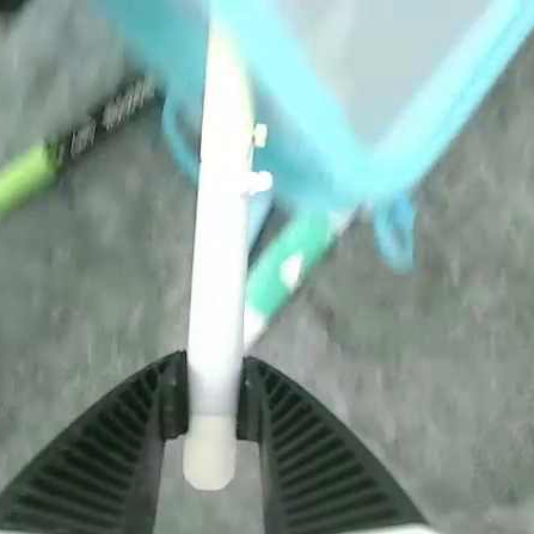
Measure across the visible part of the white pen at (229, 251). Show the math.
Real size ~ 10.0 cm
Edge pixels: (214, 489), (242, 61)
Apparent size = sqrt((242 - 214)**2 + (489 - 61)**2) = 429 px
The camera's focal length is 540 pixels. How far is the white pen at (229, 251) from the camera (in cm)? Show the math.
Depth = focal length * real size / apparent size = 540 * 10.0 / 429 = 12.6 cm
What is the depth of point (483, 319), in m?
0.24
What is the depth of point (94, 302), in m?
0.24
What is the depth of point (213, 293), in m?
0.12
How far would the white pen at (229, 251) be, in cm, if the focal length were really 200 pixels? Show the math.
Depth = focal length * real size / apparent size = 200 * 10.0 / 429 = 4.7 cm
